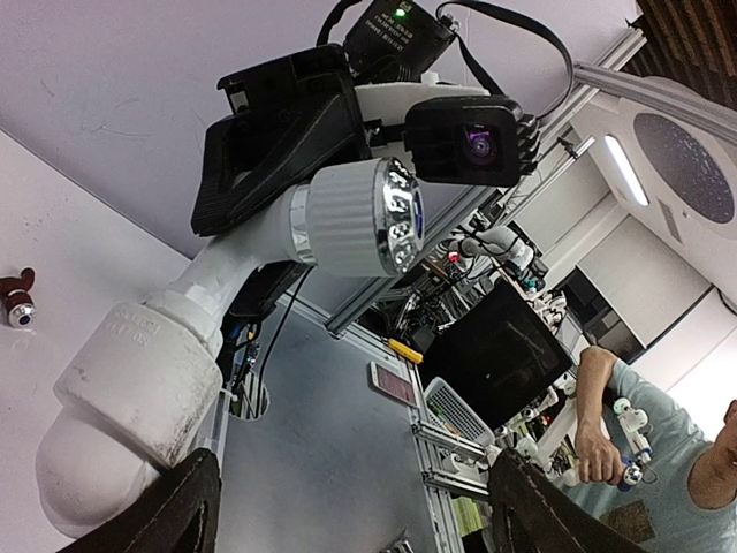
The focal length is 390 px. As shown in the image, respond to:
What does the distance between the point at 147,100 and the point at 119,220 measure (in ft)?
0.70

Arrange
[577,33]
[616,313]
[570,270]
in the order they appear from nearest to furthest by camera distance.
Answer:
1. [577,33]
2. [616,313]
3. [570,270]

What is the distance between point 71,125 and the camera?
53.0 cm

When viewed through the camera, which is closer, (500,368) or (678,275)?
(500,368)

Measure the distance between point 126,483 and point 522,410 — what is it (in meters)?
1.70

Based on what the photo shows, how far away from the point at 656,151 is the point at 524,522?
3.44m

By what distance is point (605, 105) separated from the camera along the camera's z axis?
2778 millimetres

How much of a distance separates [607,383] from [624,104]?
108.69 inches

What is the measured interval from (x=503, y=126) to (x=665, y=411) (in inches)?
36.19

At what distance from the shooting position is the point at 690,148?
1.88 m

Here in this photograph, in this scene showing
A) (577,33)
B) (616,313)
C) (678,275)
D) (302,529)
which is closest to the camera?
(302,529)

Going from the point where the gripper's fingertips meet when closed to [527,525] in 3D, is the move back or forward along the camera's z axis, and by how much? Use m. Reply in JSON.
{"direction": "back", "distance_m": 0.026}

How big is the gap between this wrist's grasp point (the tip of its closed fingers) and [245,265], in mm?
69

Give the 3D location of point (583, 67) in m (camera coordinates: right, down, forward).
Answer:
(0.398, -0.358, 0.554)

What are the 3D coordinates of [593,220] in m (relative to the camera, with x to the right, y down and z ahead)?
(3.187, -0.665, 4.648)

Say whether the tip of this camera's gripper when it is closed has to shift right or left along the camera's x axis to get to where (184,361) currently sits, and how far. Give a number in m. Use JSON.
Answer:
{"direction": "left", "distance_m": 0.041}

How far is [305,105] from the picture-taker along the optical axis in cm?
14.8

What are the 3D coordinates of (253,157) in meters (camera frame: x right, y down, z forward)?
(-0.045, -0.048, 0.160)

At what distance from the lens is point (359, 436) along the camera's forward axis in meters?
0.67

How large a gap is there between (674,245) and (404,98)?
16.757 ft

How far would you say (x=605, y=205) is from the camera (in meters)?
4.59

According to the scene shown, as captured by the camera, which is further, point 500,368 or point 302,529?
point 500,368

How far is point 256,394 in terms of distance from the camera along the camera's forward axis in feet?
1.85

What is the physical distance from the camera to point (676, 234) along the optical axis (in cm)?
338.6

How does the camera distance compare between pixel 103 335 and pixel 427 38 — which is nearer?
pixel 103 335

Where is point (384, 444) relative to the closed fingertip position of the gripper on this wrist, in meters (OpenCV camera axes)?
(0.048, 0.279, 0.602)

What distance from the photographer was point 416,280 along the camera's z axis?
9.123ft
